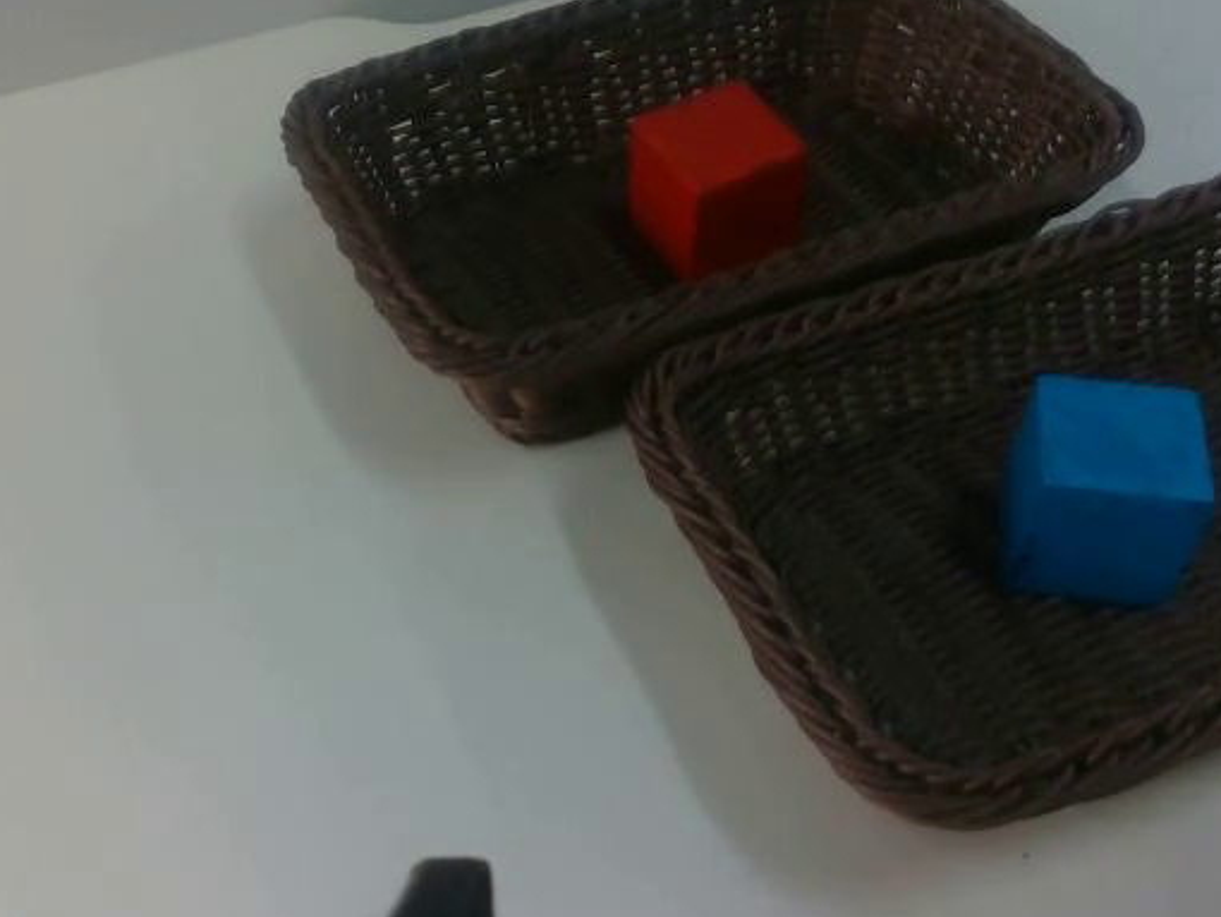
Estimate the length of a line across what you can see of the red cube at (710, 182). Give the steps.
Physical size ~ 7.2 cm
Opposite edges: (632, 212), (805, 147)
Apparent size = sqrt((805 - 632)**2 + (212 - 147)**2) = 185 px
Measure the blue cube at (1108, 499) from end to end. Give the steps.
Physical size ~ 6.8 cm
Opposite edges: (1098, 599), (1121, 383)
Apparent size = sqrt((1121 - 1098)**2 + (599 - 383)**2) = 217 px
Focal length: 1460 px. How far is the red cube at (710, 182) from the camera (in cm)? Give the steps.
Distance from the camera = focal length * physical size / apparent size = 1460 * 7.2 / 185 = 56.8 cm
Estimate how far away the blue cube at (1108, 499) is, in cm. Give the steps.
Distance from the camera = focal length * physical size / apparent size = 1460 * 6.8 / 217 = 45.8 cm
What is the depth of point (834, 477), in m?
0.512
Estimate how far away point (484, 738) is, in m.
0.466
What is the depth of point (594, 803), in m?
0.449
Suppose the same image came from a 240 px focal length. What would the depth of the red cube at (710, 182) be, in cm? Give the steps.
Distance from the camera = focal length * physical size / apparent size = 240 * 7.2 / 185 = 9.3 cm
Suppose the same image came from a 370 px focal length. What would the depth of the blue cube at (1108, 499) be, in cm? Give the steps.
Distance from the camera = focal length * physical size / apparent size = 370 * 6.8 / 217 = 11.6 cm
